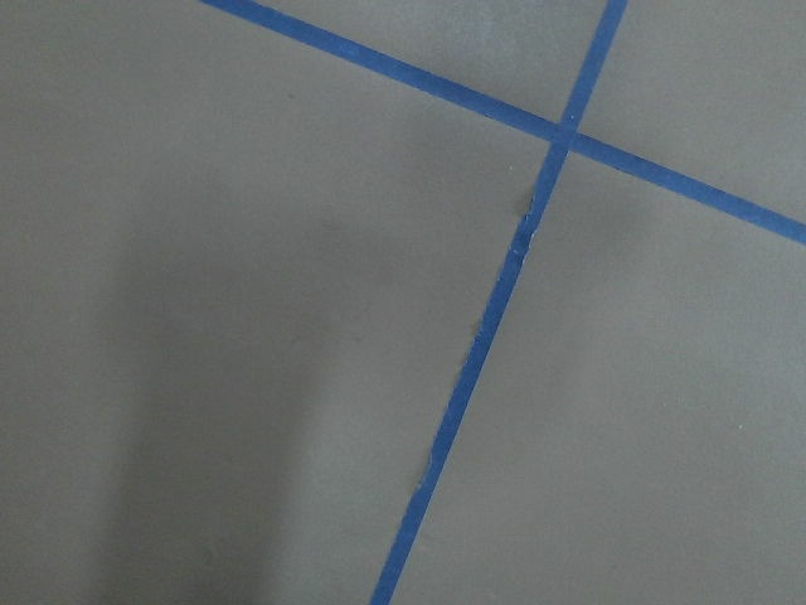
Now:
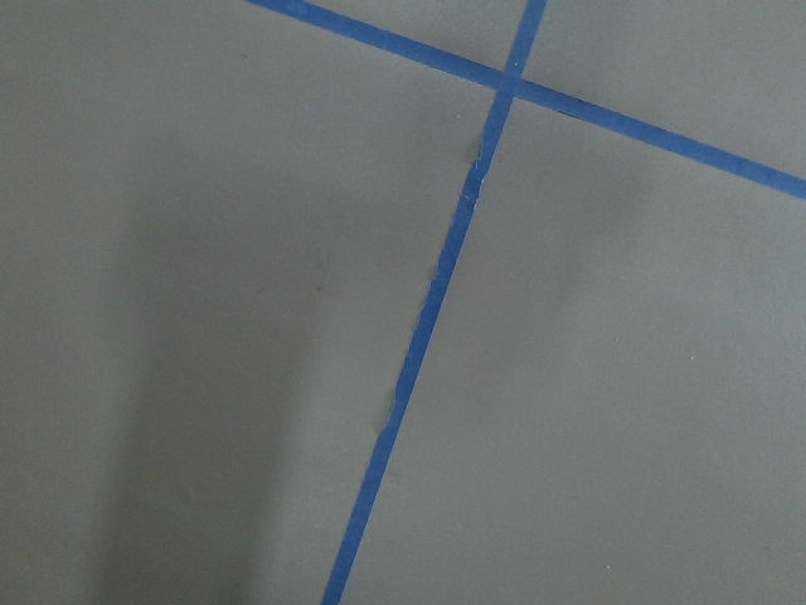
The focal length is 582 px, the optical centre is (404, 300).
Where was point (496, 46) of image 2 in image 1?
[553, 97]
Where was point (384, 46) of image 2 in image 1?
[437, 92]
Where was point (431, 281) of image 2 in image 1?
[474, 337]
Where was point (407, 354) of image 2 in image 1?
[446, 412]
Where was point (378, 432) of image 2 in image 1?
[412, 492]
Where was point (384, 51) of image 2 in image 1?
[437, 97]
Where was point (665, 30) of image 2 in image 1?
[726, 89]
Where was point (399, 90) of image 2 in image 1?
[451, 138]
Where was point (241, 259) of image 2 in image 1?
[277, 305]
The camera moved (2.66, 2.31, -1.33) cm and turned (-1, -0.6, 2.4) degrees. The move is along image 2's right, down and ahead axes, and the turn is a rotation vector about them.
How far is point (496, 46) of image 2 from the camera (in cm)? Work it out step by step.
In image 1: (553, 97)
Lens distortion: small
Without the rotation = (553, 97) rotated by (1, 0.6, -2.4) degrees = (552, 79)
Parallax in x = 552 − 496 = 56 px
Pixels from centre = 552 − 404 = 148 px
Depth = (focal length × move right − pixels from centre × move ahead) ÷ parallax = (582 × 2.66 − 148 × (-1.33)) ÷ 56 = (1548.12 − (-196.84)) ÷ 56 = 1744.96 ÷ 56 = 31.2 cm
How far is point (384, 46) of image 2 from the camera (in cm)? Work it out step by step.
In image 1: (437, 92)
Lens distortion: small
Without the rotation = (437, 92) rotated by (1, 0.6, -2.4) degrees = (434, 79)
Parallax in x = 434 − 384 = 50 px
Pixels from centre = 434 − 404 = 30 px
Depth = (focal length × move right − pixels from centre × move ahead) ÷ parallax = (582 × 2.66 − 30 × (-1.33)) ÷ 50 = (1548.12 − (-39.9)) ÷ 50 = 1588.02 ÷ 50 = 31.8 cm
